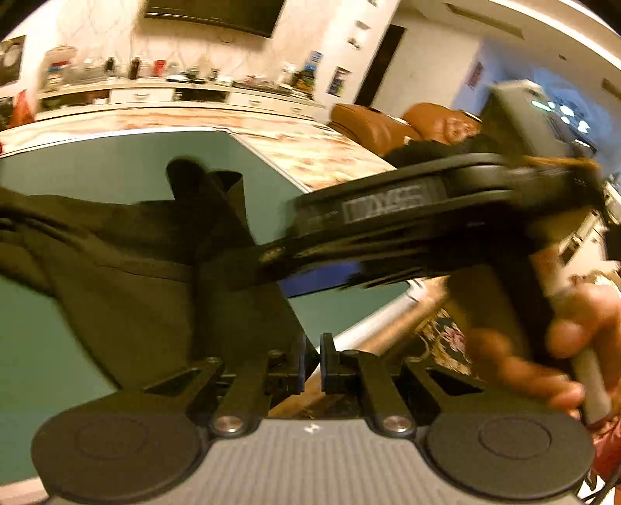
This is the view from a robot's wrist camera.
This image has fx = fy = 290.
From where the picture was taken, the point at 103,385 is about 14 centimeters away.
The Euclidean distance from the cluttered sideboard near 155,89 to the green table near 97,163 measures 173 centimeters.
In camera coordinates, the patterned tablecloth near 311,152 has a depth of 70 centimeters.
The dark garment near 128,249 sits 23 centimeters from the camera.
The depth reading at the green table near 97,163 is 32 centimeters.
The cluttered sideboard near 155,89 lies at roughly 148 centimeters from the camera.
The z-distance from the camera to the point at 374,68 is 350 centimeters.
